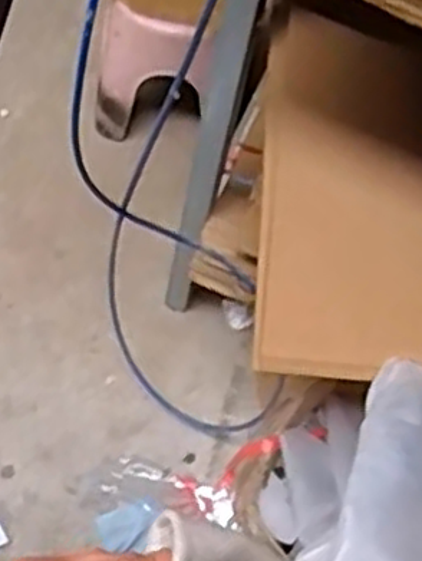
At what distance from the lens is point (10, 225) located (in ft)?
5.539

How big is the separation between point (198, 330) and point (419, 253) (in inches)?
22.49

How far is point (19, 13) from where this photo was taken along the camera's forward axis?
75.98 inches

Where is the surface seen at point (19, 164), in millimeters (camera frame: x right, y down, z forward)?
(-368, -221, 1748)

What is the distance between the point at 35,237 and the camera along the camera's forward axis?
5.521 feet

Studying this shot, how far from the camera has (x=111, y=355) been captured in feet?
5.141

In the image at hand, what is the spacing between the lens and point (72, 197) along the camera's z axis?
170.5 centimetres

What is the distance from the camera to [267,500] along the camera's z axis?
1388mm

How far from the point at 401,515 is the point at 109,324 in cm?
71.9

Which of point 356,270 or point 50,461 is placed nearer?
point 356,270

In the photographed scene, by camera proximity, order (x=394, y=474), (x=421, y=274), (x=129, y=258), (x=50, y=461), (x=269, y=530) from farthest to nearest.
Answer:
(x=129, y=258)
(x=50, y=461)
(x=269, y=530)
(x=421, y=274)
(x=394, y=474)

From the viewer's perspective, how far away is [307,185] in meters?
1.157

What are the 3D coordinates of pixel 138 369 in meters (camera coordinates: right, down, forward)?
(-0.126, 0.154, 1.560)

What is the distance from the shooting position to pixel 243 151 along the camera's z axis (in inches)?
59.58

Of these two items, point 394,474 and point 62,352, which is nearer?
point 394,474

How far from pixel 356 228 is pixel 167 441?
1.793ft

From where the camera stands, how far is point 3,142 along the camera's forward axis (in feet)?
5.784

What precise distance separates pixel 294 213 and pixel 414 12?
40.4 cm

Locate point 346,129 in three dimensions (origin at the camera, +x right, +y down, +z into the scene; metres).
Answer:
(0.163, -0.180, 1.142)

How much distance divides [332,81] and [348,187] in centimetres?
12.7

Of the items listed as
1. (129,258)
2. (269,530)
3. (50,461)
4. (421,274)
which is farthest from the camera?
(129,258)

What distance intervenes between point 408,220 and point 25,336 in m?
0.746

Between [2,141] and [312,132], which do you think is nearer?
[312,132]
